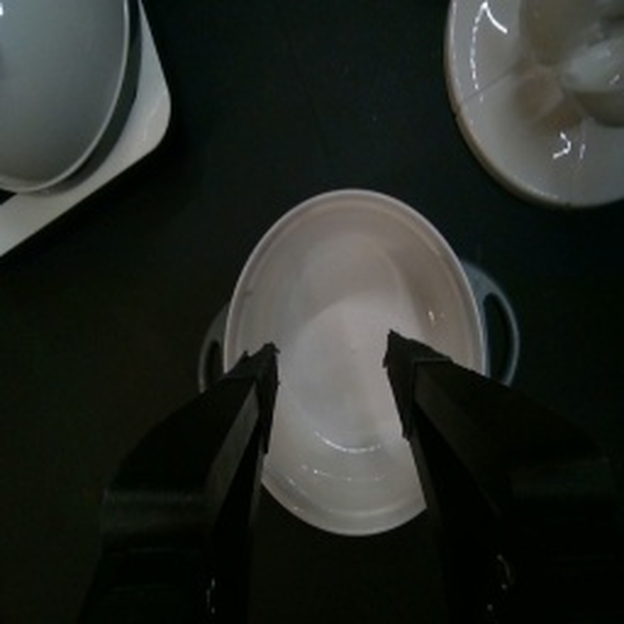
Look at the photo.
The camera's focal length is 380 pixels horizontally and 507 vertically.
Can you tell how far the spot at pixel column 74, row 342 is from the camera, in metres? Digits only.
0.242

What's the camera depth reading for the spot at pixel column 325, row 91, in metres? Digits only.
0.227

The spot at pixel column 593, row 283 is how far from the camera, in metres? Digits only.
0.209

